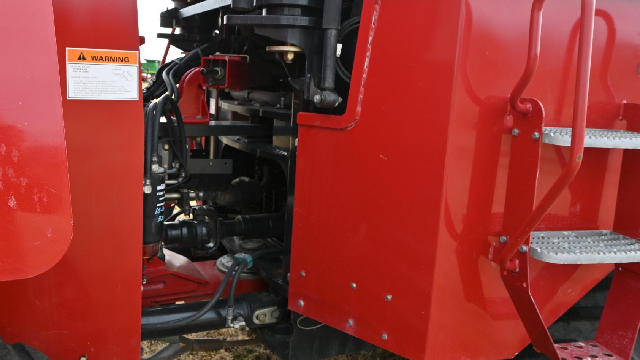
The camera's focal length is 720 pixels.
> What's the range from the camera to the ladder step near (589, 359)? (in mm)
Approximately 2236 mm.
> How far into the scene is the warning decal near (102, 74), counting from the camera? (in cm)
Roughly 203.5 cm.
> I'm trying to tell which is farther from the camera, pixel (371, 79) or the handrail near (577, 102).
My answer is pixel (371, 79).
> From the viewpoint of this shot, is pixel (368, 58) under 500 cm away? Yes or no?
Yes.
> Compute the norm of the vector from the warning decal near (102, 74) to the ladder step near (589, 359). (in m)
Looks like 1.709 m.
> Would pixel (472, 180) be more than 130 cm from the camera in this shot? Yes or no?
Yes.
